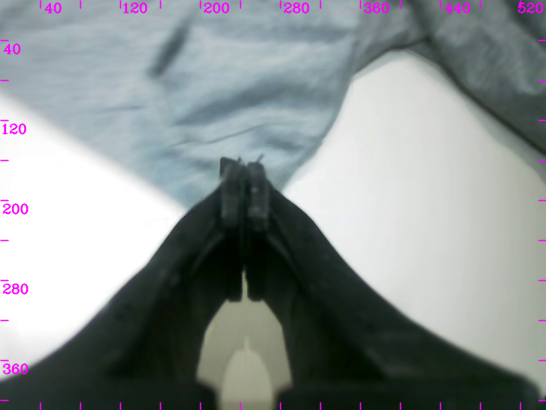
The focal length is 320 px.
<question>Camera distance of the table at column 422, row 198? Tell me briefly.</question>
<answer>Around 227 mm.</answer>
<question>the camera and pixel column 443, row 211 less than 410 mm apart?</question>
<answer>Yep</answer>
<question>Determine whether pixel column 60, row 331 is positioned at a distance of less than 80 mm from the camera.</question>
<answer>Nope</answer>
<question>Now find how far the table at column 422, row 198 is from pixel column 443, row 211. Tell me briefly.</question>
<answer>Close to 20 mm.</answer>
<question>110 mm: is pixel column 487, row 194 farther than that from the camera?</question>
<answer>Yep</answer>
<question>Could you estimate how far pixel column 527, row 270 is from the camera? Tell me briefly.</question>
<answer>That's 252 mm.</answer>
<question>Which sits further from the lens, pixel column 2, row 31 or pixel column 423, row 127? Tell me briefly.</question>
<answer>Looks like pixel column 423, row 127.</answer>
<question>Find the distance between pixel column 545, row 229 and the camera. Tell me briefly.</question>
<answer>268 mm.</answer>
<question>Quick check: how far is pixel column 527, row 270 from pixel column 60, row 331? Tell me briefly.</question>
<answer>Around 308 mm.</answer>
